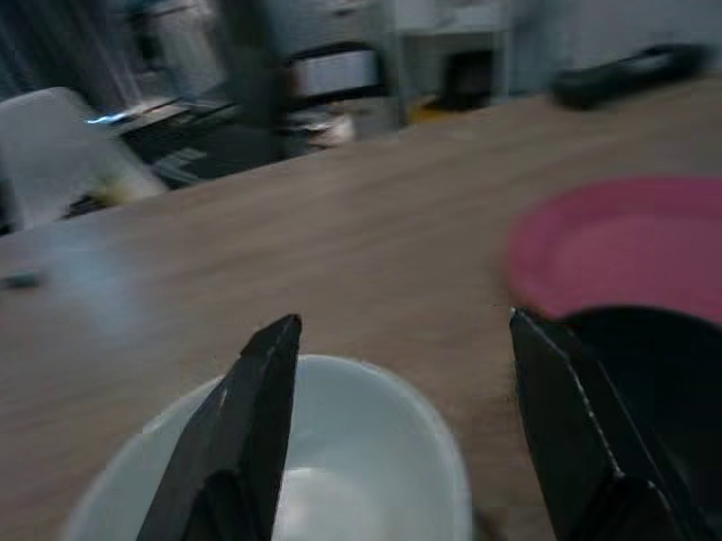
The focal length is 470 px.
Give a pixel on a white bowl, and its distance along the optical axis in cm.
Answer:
(375, 389), 21.6 cm

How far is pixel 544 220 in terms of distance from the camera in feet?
1.159

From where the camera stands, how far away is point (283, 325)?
0.101 m

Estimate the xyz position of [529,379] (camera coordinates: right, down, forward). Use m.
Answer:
(0.035, 0.023, 0.096)

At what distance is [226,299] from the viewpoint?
1.212ft

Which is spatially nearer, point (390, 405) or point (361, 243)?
point (390, 405)

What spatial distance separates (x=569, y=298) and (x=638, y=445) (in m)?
0.236

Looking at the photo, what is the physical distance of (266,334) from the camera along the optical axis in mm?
97

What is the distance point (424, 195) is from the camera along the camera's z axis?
1.539ft

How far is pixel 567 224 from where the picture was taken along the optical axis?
35.2 centimetres

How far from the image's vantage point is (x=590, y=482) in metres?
0.068

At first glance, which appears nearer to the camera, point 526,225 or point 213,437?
point 213,437

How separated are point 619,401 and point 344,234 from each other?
14.47 inches

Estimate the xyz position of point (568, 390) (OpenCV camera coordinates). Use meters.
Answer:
(0.035, 0.021, 0.078)

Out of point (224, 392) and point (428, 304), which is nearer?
point (224, 392)

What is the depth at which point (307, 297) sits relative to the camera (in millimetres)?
355

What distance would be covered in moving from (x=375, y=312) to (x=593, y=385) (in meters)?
0.255

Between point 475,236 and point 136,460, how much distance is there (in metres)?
0.291
